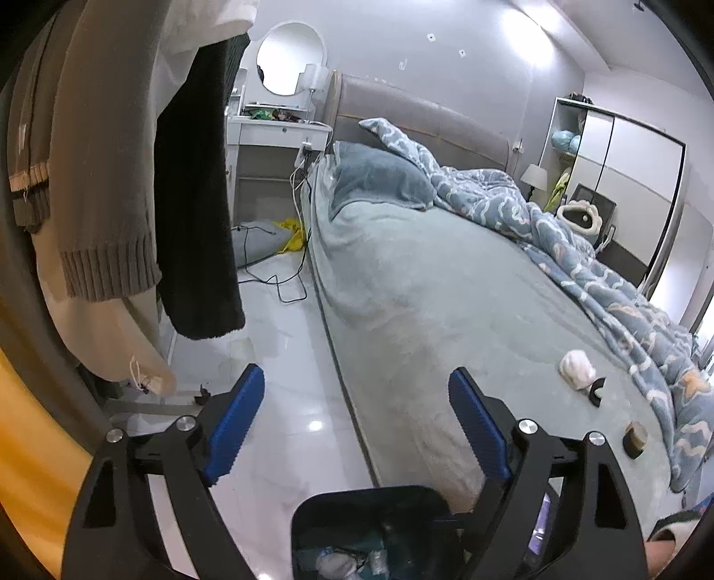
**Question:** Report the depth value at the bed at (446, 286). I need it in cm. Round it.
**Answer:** The range from the camera to the bed at (446, 286) is 50 cm.

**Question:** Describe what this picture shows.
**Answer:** A gripper with blue-padded fingers is in a bedroom, with hanging clothes on the left, a bed with rumpled bedding on the right, and a small white table with a round mirror at the back.

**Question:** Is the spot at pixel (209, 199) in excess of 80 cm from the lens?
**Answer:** No

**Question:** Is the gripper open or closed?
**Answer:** The gripper is open, with its blue-tipped fingers spread apart.

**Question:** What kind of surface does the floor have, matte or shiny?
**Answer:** The floor is pale and shiny, with light reflecting off it.

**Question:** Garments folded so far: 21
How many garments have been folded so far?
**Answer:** So far, 21 garments have been folded.

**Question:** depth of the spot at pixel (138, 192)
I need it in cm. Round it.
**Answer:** The distance from the camera to the spot at pixel (138, 192) is 14 cm.

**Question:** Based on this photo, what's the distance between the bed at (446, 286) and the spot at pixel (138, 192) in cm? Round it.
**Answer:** The spot at pixel (138, 192) lies at a distance from the bed at (446, 286) of about 49 cm.

